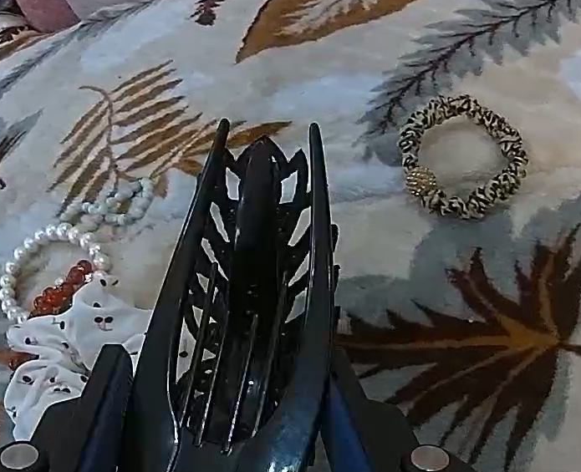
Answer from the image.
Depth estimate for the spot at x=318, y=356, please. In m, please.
0.101 meters
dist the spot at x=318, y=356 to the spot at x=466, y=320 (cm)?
10.1 centimeters
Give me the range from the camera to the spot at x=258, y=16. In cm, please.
34.5 centimeters
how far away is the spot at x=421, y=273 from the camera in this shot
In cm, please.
20.0 centimeters
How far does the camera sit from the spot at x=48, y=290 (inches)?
9.6 inches
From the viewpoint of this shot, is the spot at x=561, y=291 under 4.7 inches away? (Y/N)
N
